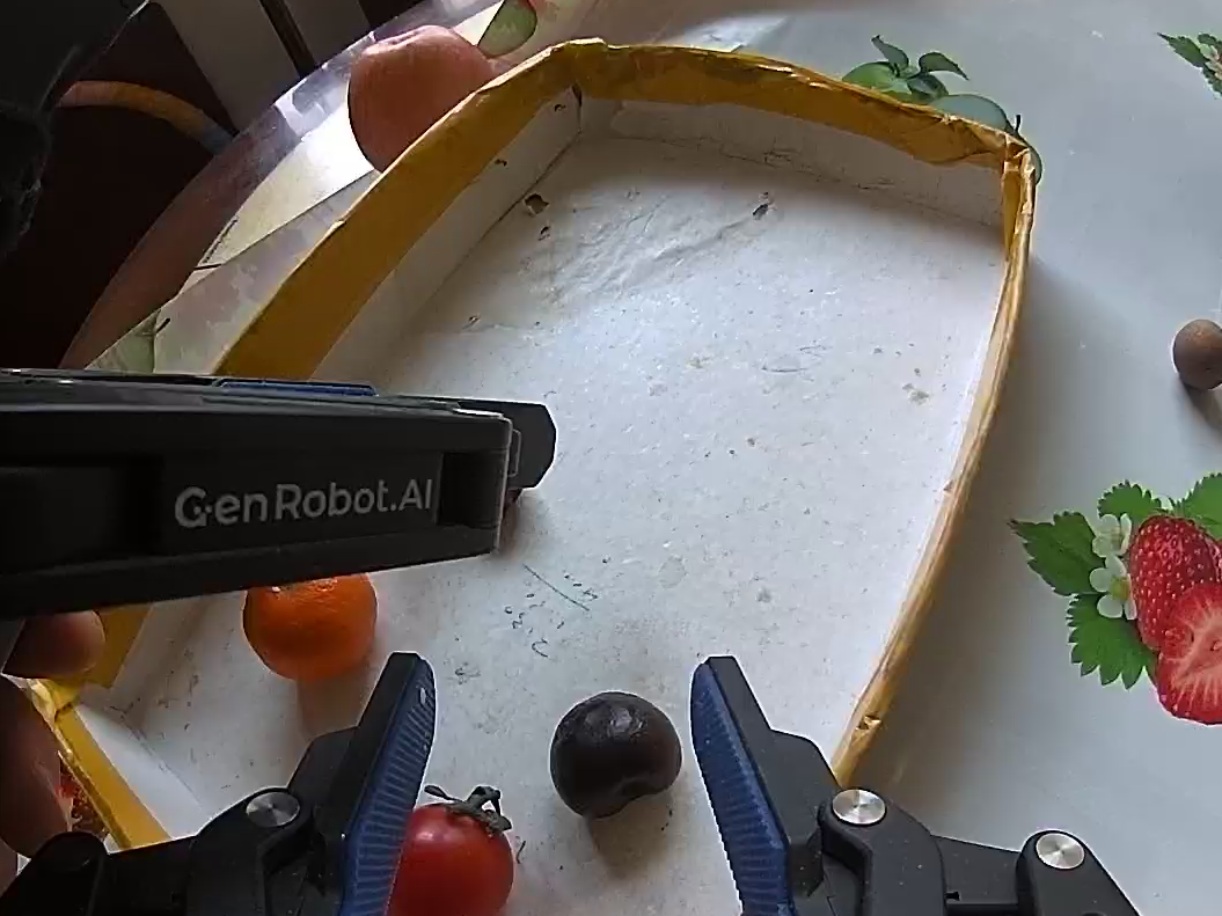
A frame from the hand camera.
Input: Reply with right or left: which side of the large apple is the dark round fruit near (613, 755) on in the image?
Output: Right.
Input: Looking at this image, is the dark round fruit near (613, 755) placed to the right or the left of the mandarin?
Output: Right.
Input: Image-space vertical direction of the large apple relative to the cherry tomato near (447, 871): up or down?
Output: Up.
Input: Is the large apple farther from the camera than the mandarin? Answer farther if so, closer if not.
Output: Farther.
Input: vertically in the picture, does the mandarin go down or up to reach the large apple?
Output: Up.
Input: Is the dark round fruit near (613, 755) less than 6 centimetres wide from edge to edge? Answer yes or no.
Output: Yes.
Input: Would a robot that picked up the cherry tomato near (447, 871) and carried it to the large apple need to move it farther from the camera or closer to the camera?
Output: Farther.
